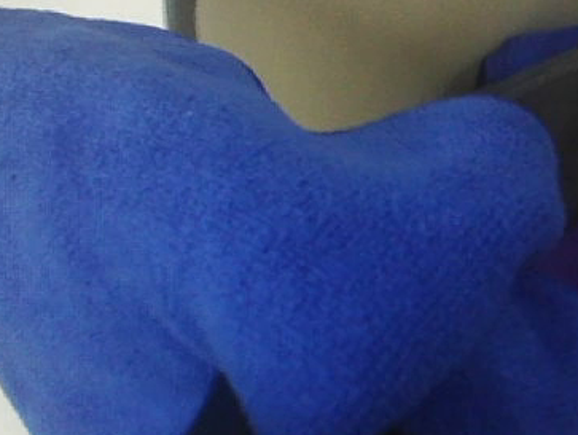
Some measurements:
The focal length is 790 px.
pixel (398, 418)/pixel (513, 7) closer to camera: pixel (398, 418)
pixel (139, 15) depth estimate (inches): 21.3
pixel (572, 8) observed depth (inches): 13.7
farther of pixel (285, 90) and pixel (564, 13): pixel (564, 13)
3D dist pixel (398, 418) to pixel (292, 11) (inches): 8.9
